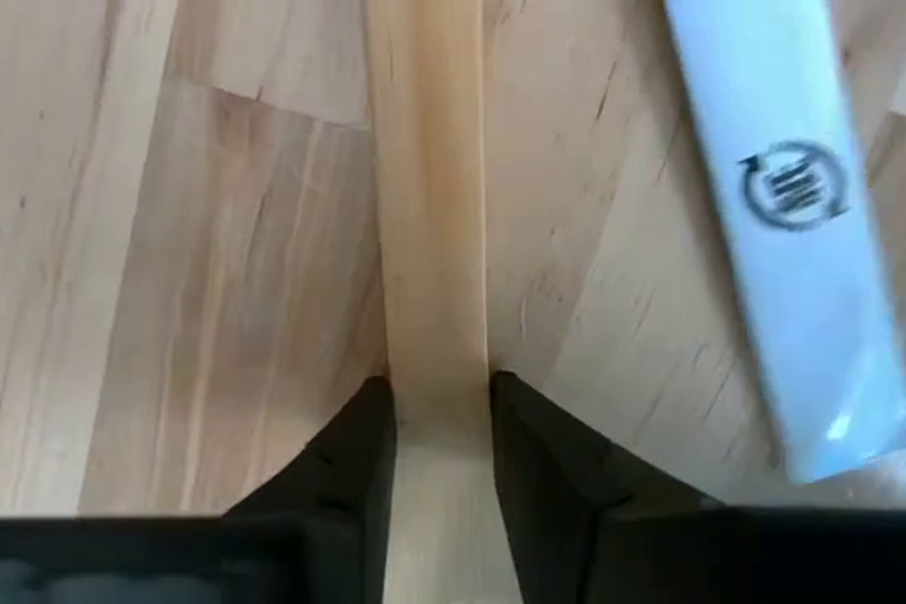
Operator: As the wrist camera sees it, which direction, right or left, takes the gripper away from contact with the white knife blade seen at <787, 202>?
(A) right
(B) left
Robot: (B)
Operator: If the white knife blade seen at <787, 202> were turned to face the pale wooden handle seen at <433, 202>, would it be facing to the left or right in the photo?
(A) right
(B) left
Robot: (B)
